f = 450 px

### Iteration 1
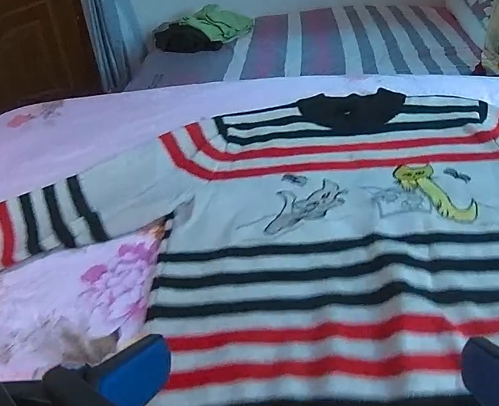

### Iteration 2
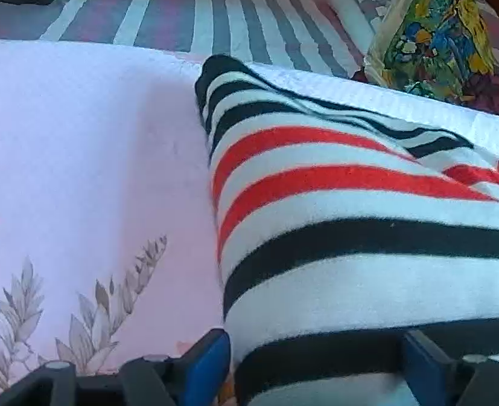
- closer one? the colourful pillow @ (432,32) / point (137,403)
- Point (137,403).
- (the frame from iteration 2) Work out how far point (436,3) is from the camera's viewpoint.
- 1.18 m.
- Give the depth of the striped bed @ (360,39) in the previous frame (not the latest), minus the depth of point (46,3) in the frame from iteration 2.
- 0.41 m.
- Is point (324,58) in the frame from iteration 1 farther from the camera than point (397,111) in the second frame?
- Yes.
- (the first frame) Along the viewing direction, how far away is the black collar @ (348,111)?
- 0.63 m.
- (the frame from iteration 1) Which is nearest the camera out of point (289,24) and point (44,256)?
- Point (44,256).
